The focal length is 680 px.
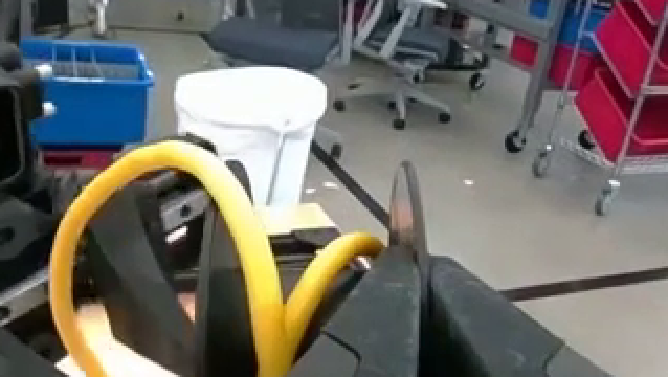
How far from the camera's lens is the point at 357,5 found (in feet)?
10.10

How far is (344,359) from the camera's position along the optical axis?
0.229 feet

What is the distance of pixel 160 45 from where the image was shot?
409.0 centimetres

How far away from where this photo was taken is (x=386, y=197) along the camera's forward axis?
9.326 feet

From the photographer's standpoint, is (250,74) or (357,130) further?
(357,130)

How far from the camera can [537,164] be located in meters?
3.32

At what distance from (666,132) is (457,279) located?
3.32 meters

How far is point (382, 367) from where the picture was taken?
2.68 inches

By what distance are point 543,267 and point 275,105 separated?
1.25 m

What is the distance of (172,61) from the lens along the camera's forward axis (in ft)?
12.56

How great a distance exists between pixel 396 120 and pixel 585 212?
1115 millimetres

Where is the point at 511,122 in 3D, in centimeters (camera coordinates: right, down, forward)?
(106.0, -39.3, 398.1)

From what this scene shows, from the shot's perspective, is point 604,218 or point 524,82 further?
point 524,82

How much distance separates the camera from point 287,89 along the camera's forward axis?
1952 mm

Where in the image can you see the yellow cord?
(241, 231)

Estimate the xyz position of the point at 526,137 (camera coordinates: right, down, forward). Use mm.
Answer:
(1035, -276, 3590)

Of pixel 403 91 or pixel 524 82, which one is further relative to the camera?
pixel 524 82

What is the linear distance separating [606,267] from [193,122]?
5.467ft
